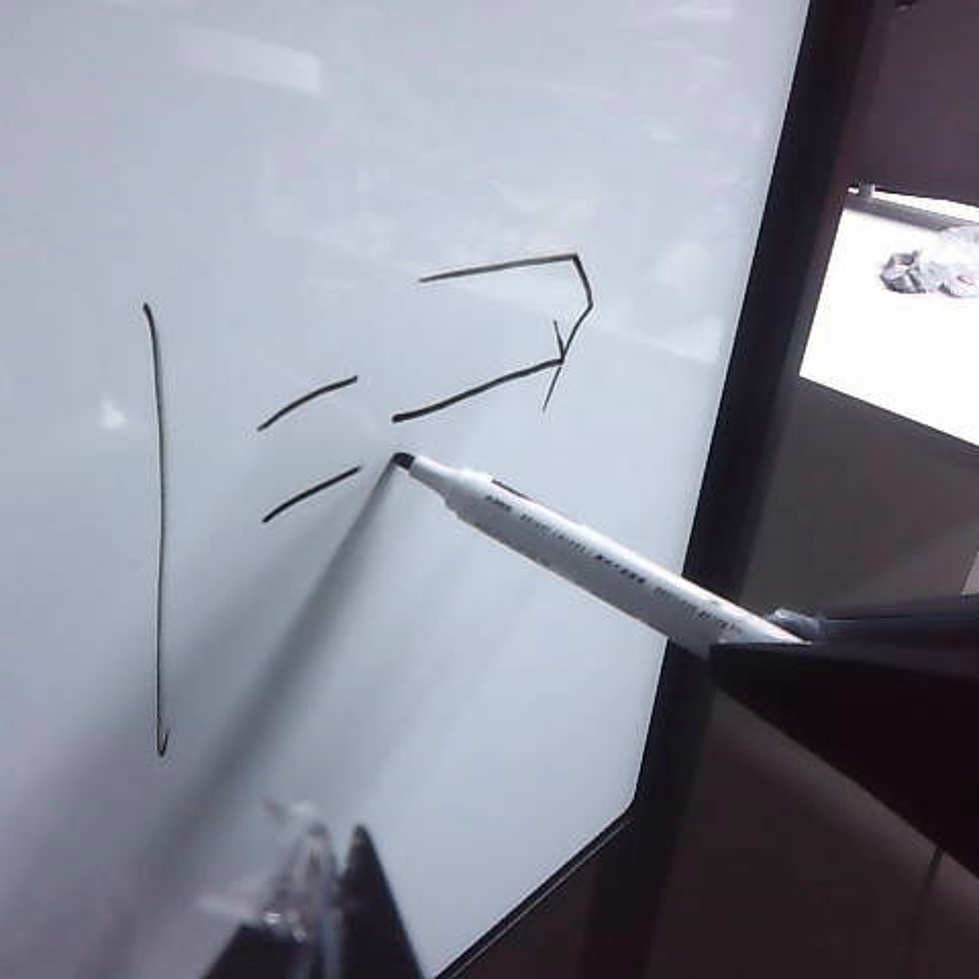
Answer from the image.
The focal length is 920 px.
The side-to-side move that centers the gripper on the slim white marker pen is 6.6 centimetres to the right.
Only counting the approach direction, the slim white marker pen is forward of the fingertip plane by 12.5 centimetres.
